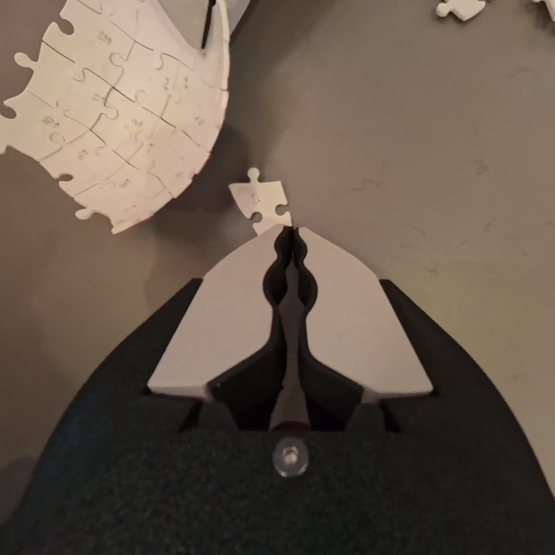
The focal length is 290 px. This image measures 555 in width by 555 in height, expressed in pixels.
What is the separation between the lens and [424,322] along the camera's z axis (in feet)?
0.259

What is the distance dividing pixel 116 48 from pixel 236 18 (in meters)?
0.064

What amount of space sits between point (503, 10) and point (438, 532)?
19.3cm

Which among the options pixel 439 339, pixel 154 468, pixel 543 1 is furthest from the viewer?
pixel 543 1

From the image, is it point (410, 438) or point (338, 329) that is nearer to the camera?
point (410, 438)

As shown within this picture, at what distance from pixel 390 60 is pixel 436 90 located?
0.026 m

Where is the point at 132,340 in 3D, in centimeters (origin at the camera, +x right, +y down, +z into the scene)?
(-3.6, 1.5, 7.7)

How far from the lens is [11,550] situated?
48 millimetres

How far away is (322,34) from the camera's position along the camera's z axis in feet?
0.433

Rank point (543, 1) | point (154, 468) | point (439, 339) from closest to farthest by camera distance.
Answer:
point (154, 468), point (439, 339), point (543, 1)

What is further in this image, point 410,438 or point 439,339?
point 439,339

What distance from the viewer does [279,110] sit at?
140 millimetres

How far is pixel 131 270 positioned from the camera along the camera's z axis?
162 millimetres

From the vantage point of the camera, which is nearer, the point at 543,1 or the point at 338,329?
the point at 338,329

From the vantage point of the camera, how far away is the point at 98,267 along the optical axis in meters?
0.164

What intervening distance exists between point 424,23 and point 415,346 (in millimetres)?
150

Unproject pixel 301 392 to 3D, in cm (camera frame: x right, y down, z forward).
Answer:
(1.3, 5.8, 15.5)

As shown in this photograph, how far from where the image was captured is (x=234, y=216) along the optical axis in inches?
5.90

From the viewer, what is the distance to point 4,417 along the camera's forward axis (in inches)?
7.23

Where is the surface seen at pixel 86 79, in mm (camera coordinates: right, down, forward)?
(-92, -97, 141)

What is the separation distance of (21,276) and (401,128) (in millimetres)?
217

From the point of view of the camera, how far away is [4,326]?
17.7cm

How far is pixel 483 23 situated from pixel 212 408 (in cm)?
18.9
